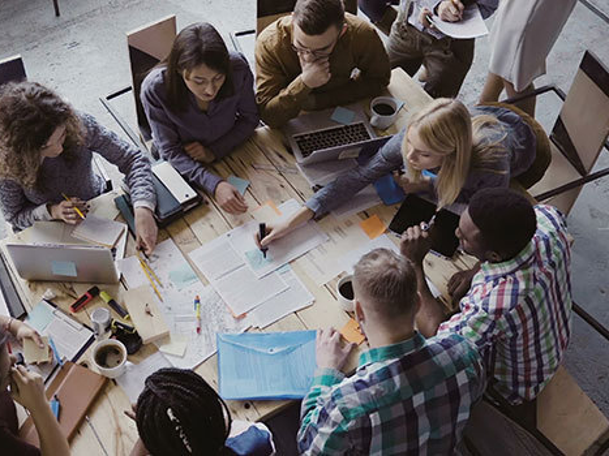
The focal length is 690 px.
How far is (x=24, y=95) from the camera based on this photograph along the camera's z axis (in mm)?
2251

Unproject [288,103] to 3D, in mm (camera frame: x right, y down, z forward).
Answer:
(-63, -493, 2740)

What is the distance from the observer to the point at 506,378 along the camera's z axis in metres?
2.37

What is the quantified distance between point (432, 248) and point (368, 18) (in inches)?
80.7

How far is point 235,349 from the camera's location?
2.18 m

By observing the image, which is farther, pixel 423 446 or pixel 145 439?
pixel 423 446

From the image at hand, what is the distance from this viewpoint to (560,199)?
3299 millimetres

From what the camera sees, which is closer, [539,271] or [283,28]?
[539,271]

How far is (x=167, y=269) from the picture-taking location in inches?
92.7

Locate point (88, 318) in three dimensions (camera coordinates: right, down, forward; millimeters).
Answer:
(-702, 294, 2207)

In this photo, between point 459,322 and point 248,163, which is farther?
point 248,163

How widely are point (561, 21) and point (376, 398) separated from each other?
2.22m

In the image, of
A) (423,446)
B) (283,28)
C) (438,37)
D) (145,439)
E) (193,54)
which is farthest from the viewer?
(438,37)

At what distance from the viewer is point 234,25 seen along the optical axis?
446 centimetres

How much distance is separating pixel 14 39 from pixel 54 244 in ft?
8.46

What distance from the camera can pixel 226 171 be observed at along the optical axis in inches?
106

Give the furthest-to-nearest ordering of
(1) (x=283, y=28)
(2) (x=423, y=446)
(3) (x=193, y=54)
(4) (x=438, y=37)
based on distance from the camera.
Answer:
(4) (x=438, y=37), (1) (x=283, y=28), (3) (x=193, y=54), (2) (x=423, y=446)

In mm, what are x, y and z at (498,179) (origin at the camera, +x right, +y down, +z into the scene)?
(704, -178, 2569)

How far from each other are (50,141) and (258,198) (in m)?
0.78

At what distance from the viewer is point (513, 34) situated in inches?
130

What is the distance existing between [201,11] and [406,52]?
158cm

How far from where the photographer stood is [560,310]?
231 cm

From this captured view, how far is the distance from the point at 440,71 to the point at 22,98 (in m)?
2.20
